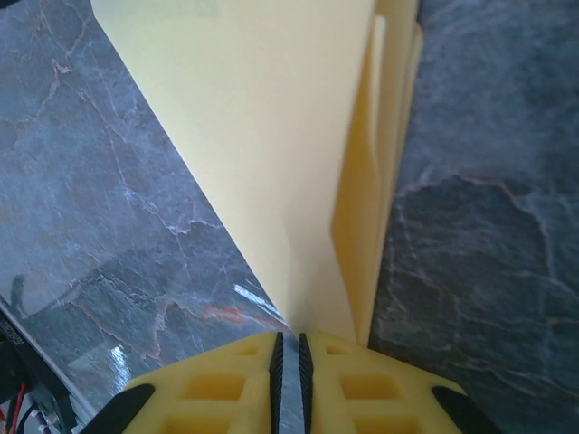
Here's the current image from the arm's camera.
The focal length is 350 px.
### What's the distance to the paper at <271, 136> from the camera position? No need to be exact.
Roughly 77 mm

### At what distance from the camera does the spot at pixel <303, 297> appear? No need to be exact.
Roughly 87 mm

### Could you estimate how far the spot at pixel <118, 80> is from the camera? No need to be exact.
Roughly 106 mm

### Distance of the spot at pixel <214, 301> from the lens? No need to be exact.
Roughly 114 mm

### Find the depth of the spot at pixel <106, 89>. No need to be exact.
Roughly 112 mm

